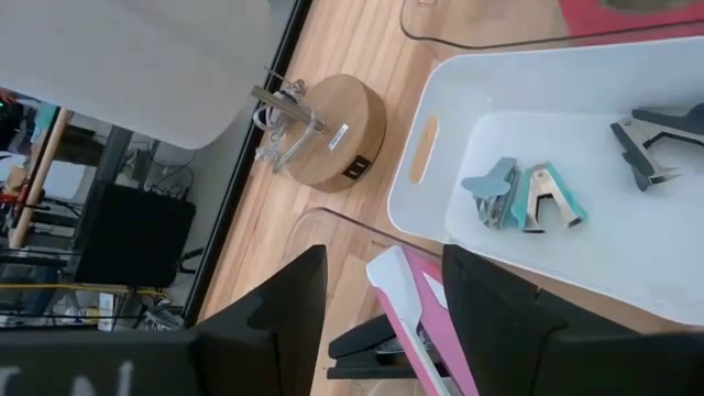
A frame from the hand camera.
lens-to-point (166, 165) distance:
267.7 centimetres
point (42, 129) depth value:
222.4 centimetres
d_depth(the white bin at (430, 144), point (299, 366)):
24.9 centimetres
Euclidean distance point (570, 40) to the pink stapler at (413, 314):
27.0 centimetres
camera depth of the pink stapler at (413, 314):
27.0 centimetres
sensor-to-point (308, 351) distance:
8.2 centimetres
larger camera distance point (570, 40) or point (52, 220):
Point (52, 220)
